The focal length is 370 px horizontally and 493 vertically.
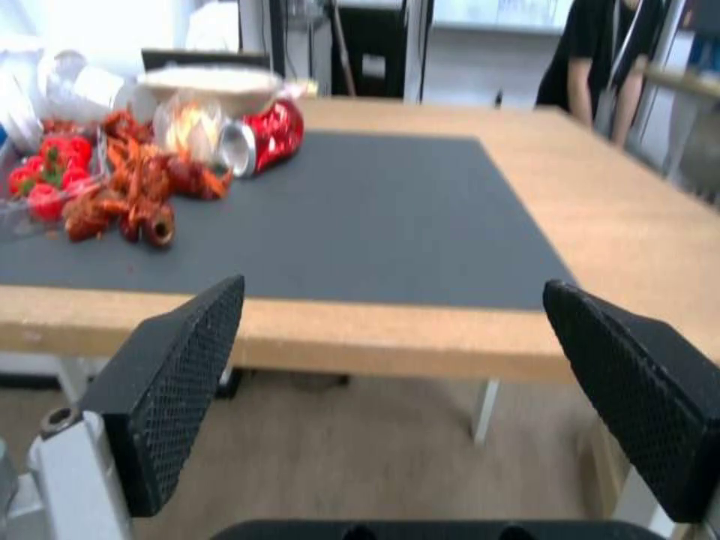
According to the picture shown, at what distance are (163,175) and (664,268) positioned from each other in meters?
0.471

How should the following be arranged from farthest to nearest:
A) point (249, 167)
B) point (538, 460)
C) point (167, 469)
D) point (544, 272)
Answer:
point (538, 460) > point (249, 167) > point (544, 272) > point (167, 469)

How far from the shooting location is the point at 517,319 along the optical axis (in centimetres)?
26.0

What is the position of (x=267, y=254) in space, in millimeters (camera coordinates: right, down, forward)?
(-83, -11, 321)

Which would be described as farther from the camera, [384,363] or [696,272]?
[696,272]

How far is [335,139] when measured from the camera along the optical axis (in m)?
0.581

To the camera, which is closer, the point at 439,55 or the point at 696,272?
the point at 696,272

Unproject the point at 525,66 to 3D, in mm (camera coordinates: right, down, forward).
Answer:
(1205, -1134, 2679)

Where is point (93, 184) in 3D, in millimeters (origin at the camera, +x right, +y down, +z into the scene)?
(-274, -66, 367)

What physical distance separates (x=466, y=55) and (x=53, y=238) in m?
2.803

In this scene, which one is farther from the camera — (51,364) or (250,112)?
(51,364)

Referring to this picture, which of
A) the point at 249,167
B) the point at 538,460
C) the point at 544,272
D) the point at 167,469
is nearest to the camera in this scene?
the point at 167,469

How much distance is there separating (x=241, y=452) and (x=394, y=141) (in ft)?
2.640

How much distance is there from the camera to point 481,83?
2734 mm

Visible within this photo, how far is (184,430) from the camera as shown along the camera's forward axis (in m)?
0.080

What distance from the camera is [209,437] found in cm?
105.7

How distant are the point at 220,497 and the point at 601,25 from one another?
1.908 metres

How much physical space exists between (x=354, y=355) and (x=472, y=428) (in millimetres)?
1001

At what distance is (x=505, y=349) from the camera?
236mm

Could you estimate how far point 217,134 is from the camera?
0.438 metres

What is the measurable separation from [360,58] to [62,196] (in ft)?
8.275

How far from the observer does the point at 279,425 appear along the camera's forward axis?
1.099 m

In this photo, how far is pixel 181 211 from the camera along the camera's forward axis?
0.376 metres
